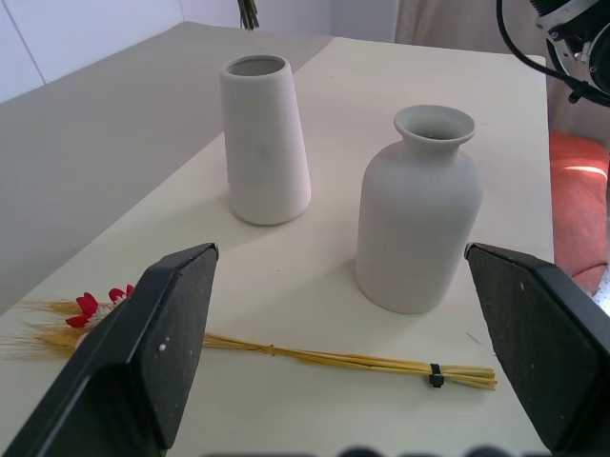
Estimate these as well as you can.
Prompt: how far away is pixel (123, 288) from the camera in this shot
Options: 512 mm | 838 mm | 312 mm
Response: 312 mm

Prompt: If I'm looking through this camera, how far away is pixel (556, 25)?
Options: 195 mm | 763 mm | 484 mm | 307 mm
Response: 307 mm

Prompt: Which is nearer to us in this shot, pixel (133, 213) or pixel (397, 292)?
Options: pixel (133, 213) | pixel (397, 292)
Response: pixel (397, 292)

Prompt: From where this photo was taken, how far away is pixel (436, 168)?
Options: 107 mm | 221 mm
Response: 221 mm

